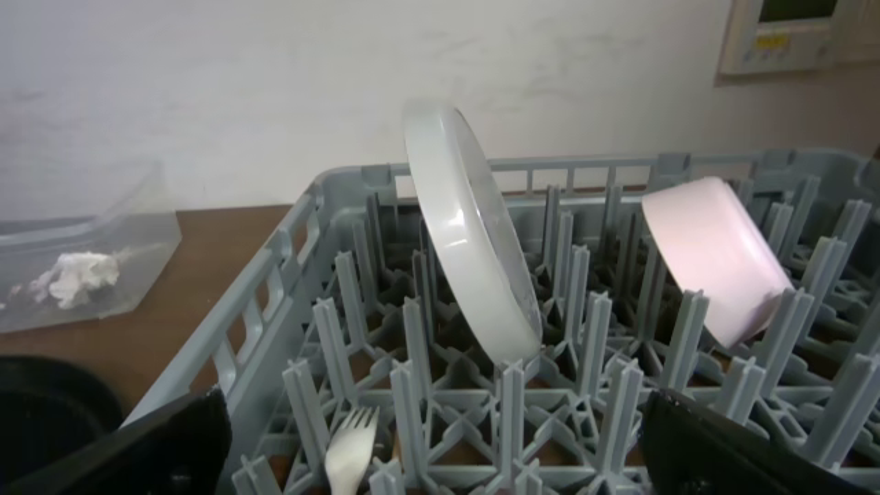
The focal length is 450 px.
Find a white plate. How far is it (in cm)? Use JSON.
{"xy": [468, 226], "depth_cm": 21.2}
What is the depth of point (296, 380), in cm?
21.9
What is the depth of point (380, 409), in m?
0.280
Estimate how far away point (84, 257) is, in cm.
38.5
